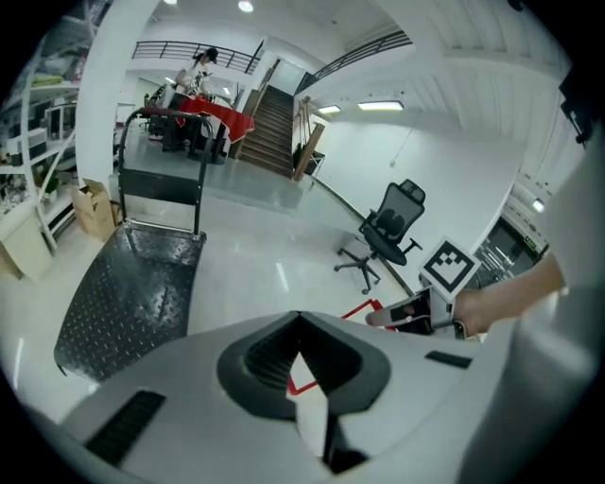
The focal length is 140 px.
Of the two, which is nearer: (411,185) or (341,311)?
(341,311)

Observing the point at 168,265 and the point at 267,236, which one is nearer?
the point at 168,265

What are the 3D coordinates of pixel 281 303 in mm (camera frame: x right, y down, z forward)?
(-133, 413, 921)

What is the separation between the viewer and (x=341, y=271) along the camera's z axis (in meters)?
1.55

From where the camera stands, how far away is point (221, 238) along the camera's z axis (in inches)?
44.13

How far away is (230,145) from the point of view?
2.17m

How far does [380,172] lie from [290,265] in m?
2.73

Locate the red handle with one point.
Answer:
[297,391]

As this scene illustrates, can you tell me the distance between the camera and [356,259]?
1.68 meters

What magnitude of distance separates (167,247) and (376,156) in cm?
368.3

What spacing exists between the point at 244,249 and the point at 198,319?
663mm

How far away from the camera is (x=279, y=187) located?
2054 mm

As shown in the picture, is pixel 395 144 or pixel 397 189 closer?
pixel 397 189

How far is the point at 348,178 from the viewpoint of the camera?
132.62 inches

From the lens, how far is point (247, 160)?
2.54m

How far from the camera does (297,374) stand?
0.61m

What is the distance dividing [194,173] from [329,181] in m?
3.58

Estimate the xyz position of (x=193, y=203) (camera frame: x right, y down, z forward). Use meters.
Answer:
(-0.576, -0.211, 0.650)
